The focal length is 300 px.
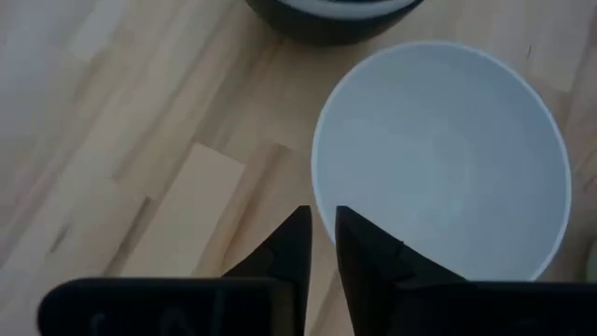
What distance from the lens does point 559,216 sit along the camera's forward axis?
0.170m

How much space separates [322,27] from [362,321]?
164mm

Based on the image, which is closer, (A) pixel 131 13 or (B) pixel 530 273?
(B) pixel 530 273

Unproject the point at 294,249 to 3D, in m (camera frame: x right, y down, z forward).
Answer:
(-0.001, 0.018, 0.071)

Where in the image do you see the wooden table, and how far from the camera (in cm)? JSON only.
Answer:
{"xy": [140, 121], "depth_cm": 22.1}

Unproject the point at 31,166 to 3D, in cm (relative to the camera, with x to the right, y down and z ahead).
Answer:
(-18.6, -0.3, 20.6)

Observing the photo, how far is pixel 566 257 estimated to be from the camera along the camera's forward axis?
0.251 metres

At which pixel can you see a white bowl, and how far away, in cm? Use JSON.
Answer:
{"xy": [443, 160], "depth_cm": 23.0}

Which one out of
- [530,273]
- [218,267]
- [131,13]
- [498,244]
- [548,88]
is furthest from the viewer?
[548,88]

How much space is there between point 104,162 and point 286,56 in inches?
6.26

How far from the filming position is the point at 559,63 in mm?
284

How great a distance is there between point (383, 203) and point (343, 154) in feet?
0.178

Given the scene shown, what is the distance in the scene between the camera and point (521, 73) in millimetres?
276

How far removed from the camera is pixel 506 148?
7.92 inches

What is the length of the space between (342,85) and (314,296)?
5.82 inches

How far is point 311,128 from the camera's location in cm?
23.8

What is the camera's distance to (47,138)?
0.691 ft

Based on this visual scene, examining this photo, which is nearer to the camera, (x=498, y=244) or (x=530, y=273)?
(x=530, y=273)

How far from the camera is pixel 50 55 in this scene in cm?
22.0

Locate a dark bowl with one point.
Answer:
(326, 14)
